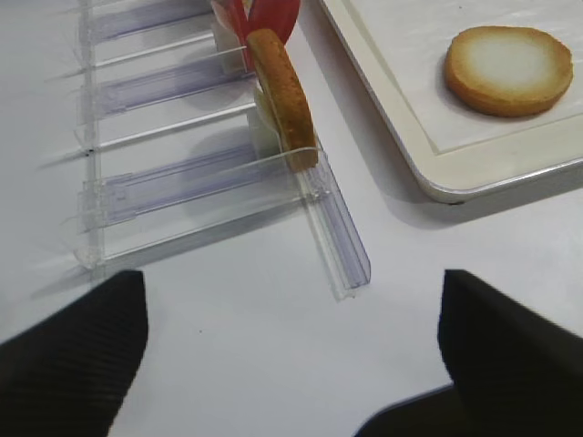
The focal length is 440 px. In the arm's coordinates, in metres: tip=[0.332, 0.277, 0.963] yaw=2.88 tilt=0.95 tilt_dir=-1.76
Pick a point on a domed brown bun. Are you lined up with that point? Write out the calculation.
Domed brown bun: at (284, 91)
Spot straight below the gripper: (324, 398)
Offset right in the picture ≈ -0.011 m
Offset up in the picture ≈ 0.156 m
Picture right, in the arm's axes = (cos(yaw), sin(yaw)) = (cos(2.88), sin(2.88)) = (-0.966, 0.259)
Picture up, in the arm's axes = (-sin(yaw), cos(yaw)) = (-0.259, -0.966)
Move = offset right * picture right + offset up * picture up = -0.011 * (-0.966, 0.259) + 0.156 * (-0.259, -0.966) = (-0.030, -0.154) m
Target = tip + move = (0.332, 0.277) + (-0.030, -0.154) = (0.302, 0.123) m
Distance to move = sqrt((-0.030)^2 + (-0.154)^2) = 0.157 m
Lined up (within 0.02 m)? 0.157 >= 0.02, so no
